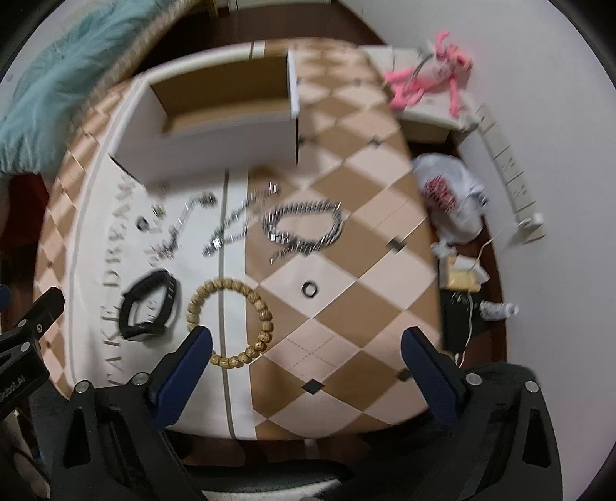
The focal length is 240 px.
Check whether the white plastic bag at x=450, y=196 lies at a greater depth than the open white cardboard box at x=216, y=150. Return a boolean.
True
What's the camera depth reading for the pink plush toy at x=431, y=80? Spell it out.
Five hundred thirty-five millimetres
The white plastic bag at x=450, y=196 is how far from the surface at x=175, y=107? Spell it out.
Six hundred sixteen millimetres
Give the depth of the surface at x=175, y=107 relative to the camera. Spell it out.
Two hundred twenty-eight millimetres
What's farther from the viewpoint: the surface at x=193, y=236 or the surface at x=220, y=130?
The surface at x=193, y=236
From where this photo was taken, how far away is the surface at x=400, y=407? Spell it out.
One hundred seventy-six millimetres
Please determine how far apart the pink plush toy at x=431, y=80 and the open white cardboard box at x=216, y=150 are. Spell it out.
Seven hundred eighty-seven millimetres
